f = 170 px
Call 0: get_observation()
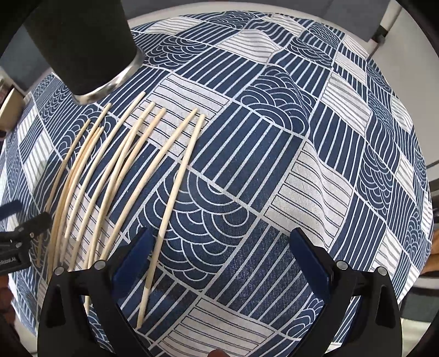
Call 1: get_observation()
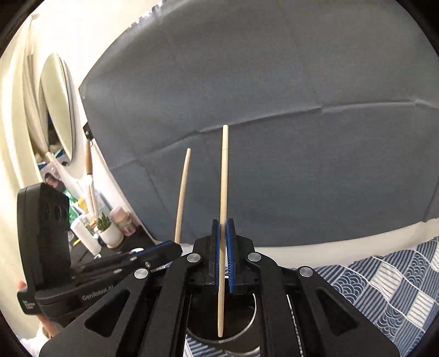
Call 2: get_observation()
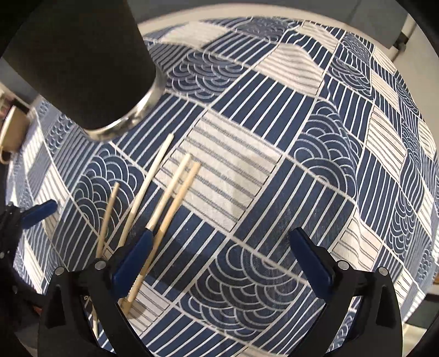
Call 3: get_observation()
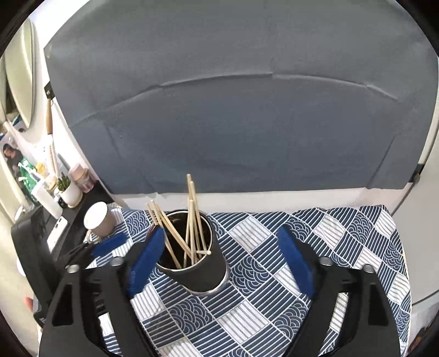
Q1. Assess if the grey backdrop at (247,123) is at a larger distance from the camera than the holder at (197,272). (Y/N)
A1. Y.

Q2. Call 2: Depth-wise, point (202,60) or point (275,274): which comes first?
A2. Point (275,274).

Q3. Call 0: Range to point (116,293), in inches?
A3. 2.2 inches.

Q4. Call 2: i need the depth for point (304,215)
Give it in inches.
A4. 4.5 inches.

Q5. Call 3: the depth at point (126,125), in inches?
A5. 13.5 inches.

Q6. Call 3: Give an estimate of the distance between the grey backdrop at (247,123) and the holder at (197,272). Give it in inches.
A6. 10.9 inches.

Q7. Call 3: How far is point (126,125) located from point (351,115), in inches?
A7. 20.0 inches.

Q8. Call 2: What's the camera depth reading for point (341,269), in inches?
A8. 2.3 inches.

